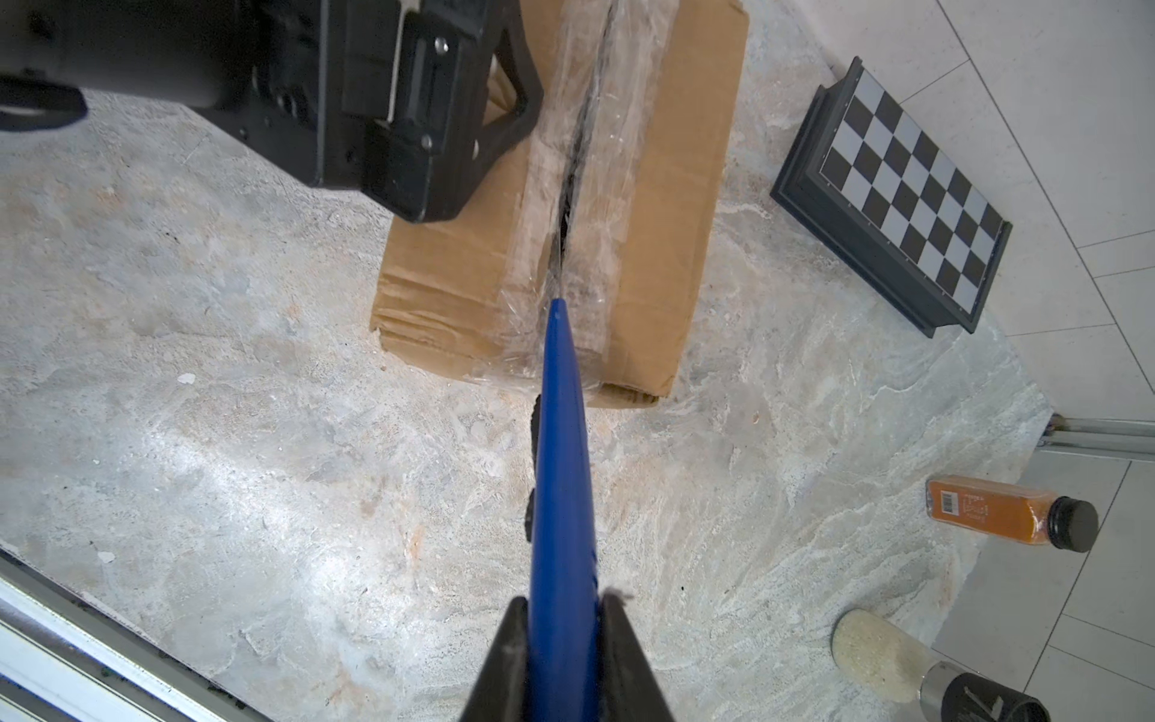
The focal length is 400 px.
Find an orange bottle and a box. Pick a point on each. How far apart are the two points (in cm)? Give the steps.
Orange bottle: at (1004, 509), depth ≈ 38.1 cm
Box: at (443, 266), depth ≈ 15.6 cm
Offset across the image ≈ 49.0 cm
Depth offset = 38.1 - 15.6 = 22.5 cm
Total distance = sqrt(offset across the image^2 + depth offset^2) = sqrt(49.0^2 + 22.5^2) = 53.9 cm
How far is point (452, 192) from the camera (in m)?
0.124
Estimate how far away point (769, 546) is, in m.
0.388
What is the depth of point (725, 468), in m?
0.374
